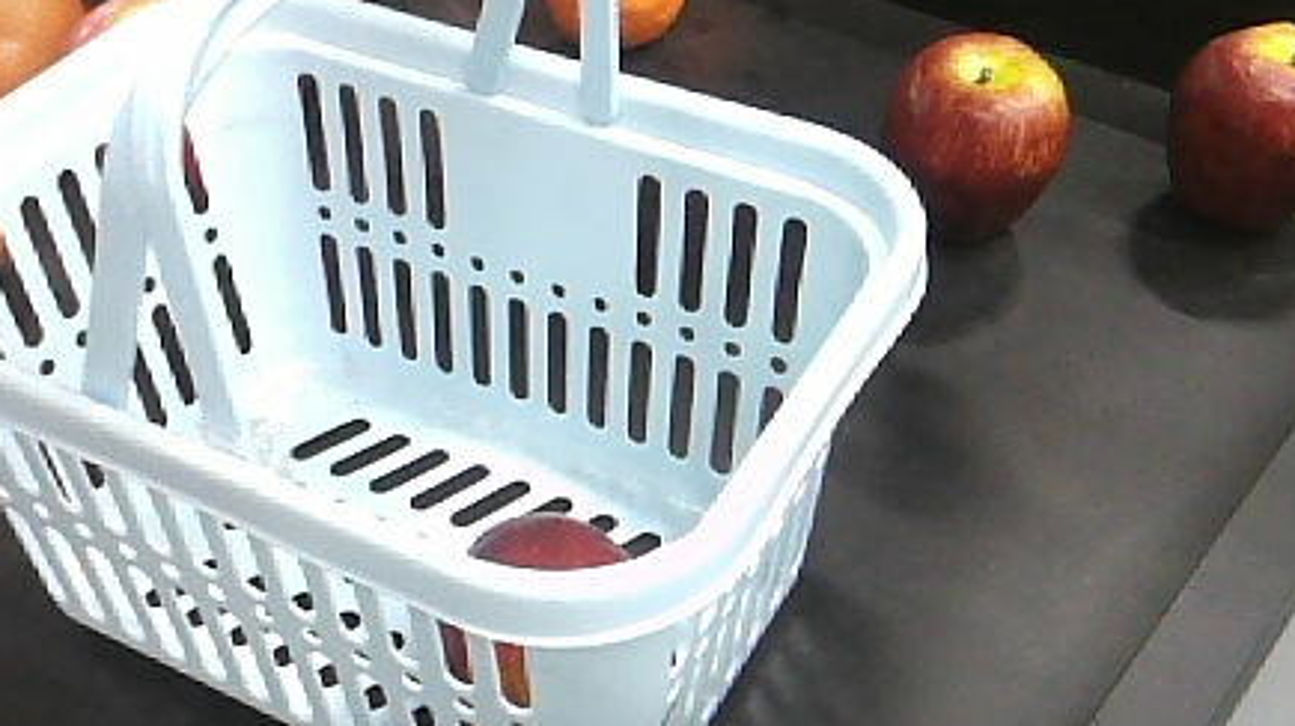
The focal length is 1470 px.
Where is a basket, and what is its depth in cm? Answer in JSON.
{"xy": [257, 492], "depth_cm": 32.7}
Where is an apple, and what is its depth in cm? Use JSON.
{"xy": [549, 543], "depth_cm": 41.3}
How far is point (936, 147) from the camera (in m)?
0.588
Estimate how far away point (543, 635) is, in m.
0.312
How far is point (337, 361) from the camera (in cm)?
56.5
